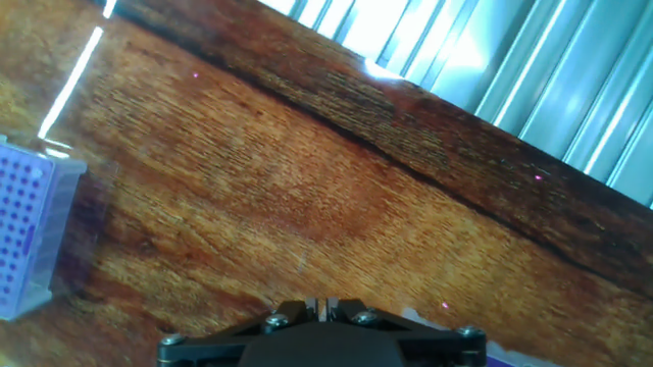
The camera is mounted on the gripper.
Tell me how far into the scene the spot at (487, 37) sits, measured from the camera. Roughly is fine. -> 37 cm
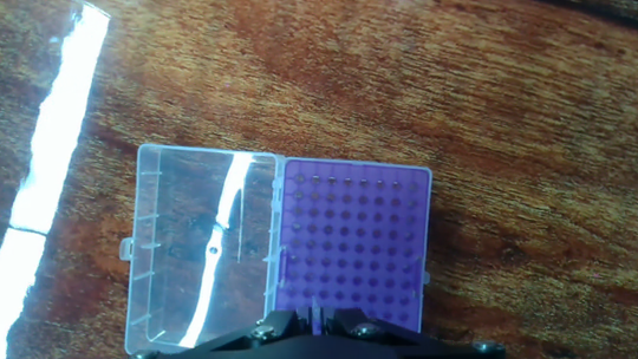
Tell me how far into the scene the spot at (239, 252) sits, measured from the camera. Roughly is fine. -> 34 cm
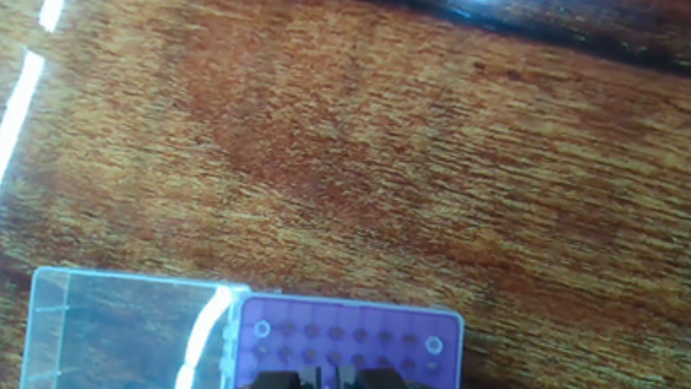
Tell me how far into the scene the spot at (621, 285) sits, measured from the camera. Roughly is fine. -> 33 cm
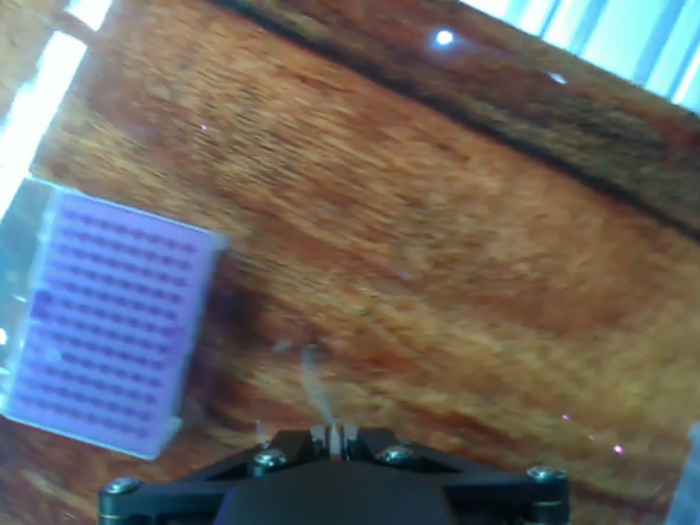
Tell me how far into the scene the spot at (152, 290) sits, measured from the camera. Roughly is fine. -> 34 cm
